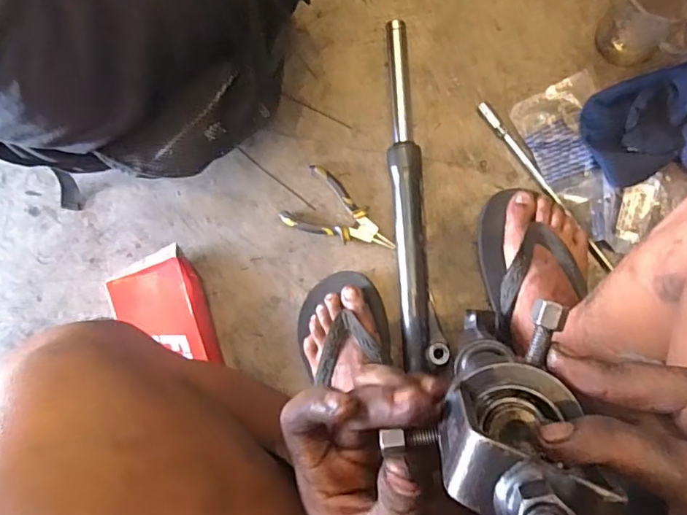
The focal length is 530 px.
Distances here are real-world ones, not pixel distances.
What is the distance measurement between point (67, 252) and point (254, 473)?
55.9 cm

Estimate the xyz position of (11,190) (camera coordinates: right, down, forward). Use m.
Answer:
(-0.466, -0.095, 0.758)

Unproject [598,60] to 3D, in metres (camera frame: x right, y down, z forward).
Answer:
(0.315, -0.244, 0.643)

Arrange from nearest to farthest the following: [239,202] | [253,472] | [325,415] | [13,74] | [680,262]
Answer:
[325,415]
[680,262]
[253,472]
[13,74]
[239,202]

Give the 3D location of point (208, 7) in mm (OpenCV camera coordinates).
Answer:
(-118, -219, 460)

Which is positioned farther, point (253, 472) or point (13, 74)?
point (13, 74)

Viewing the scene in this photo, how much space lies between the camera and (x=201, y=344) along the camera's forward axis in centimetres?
66.1

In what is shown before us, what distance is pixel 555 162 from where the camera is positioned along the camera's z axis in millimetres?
630

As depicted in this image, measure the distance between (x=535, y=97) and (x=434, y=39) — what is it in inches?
5.88

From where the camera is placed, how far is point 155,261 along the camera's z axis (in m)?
0.685

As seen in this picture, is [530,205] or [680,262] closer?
[680,262]

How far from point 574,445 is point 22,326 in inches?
30.43

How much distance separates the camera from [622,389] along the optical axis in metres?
0.191

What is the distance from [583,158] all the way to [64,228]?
683 millimetres

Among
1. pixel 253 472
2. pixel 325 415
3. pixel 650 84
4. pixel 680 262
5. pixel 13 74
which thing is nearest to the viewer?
pixel 325 415

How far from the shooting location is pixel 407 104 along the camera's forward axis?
67.9 cm

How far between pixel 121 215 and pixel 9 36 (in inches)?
14.84

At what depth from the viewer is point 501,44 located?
2.164 feet

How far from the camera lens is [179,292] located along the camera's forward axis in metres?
0.664

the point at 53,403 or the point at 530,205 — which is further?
the point at 530,205

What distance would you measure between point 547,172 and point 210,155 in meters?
0.390

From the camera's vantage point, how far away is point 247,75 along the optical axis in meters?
0.528

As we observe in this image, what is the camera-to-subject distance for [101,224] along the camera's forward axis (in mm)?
739
